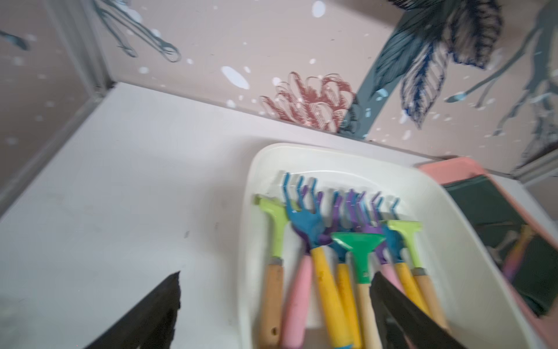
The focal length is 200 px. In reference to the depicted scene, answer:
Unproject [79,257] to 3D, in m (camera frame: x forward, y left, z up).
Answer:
(0.221, 0.222, -0.093)

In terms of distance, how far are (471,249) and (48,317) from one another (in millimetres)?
532

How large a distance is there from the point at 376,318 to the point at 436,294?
0.968ft

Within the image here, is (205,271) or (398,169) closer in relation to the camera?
(205,271)

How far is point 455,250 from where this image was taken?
12.42 inches

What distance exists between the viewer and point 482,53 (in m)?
0.406

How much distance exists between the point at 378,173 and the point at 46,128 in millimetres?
576

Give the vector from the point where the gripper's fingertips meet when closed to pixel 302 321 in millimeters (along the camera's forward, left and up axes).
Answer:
(133, -32, -114)

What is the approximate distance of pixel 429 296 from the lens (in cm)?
28.3

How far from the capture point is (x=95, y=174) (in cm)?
27.5

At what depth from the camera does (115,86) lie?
38.1 centimetres

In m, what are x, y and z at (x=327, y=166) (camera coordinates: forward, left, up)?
(0.345, -0.092, 0.007)

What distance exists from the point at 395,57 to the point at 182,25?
1.381 feet

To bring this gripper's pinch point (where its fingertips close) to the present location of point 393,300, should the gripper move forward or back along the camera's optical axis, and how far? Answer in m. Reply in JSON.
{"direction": "back", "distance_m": 0.019}

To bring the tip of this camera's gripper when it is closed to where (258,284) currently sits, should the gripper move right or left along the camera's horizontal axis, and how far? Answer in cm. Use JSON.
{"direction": "left", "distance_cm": 2.2}

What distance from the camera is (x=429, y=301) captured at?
0.921 feet

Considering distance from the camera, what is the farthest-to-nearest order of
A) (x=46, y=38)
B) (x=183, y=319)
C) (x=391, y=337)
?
(x=46, y=38) → (x=183, y=319) → (x=391, y=337)

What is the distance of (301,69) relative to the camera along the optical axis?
41.6 centimetres

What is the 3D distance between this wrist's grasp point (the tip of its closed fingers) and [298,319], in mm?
174

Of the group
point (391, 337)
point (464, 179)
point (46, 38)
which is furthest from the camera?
point (464, 179)

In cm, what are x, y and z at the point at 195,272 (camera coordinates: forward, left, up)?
(24.1, 9.8, -11.8)

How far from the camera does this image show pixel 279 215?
290mm

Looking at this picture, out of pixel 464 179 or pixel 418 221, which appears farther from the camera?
pixel 464 179

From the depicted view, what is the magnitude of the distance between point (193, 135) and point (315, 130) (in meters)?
0.306

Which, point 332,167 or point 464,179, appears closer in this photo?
point 332,167

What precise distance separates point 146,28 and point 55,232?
0.331 meters

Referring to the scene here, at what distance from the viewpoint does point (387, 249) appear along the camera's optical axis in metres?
0.334
